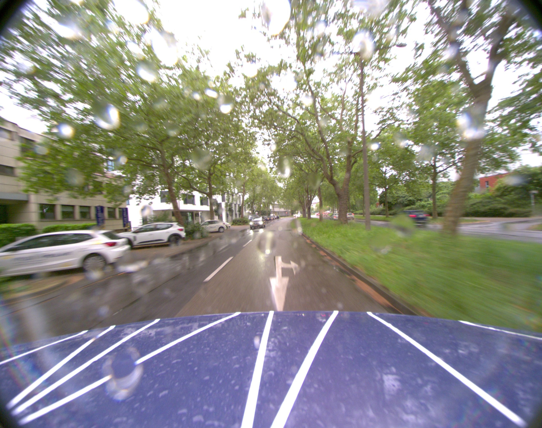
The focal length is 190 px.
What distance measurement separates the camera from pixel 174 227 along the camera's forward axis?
12.1 meters

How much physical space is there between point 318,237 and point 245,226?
22235mm

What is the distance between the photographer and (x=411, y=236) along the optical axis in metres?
7.39

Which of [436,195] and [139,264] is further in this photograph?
[436,195]

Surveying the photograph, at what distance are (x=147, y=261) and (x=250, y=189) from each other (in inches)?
1486

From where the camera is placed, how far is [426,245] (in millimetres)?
5650

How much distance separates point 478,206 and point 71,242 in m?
36.8

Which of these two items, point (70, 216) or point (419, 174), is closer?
point (70, 216)

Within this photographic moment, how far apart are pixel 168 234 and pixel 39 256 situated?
593 cm

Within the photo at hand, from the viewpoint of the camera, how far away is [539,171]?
1961 cm

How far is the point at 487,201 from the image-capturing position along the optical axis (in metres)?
23.8

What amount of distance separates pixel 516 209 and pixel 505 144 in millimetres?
7230

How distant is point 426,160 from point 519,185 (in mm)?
9449

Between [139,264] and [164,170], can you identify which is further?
[164,170]

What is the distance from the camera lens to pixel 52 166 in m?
9.76

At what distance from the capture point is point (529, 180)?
2037 centimetres

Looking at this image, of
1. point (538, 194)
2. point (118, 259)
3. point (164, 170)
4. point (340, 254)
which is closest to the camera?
point (340, 254)

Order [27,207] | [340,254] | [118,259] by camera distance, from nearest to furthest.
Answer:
[340,254]
[118,259]
[27,207]

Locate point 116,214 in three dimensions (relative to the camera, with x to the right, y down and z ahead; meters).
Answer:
(-18.98, -0.14, 23.20)

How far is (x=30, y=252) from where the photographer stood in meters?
5.89

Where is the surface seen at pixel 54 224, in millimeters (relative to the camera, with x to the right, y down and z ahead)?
(-18754, 681, 16404)

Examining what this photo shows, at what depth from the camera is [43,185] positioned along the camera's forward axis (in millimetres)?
10018

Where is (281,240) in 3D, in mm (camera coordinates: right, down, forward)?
(598, 1581, 12524)
